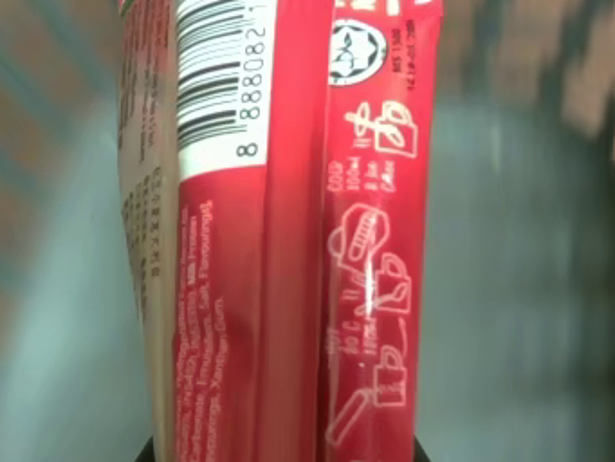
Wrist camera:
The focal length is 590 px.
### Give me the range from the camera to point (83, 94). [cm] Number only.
24.3

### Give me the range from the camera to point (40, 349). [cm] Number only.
23.0

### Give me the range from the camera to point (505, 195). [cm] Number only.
24.4

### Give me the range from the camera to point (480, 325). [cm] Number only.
23.0

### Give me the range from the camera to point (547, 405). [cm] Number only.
21.5

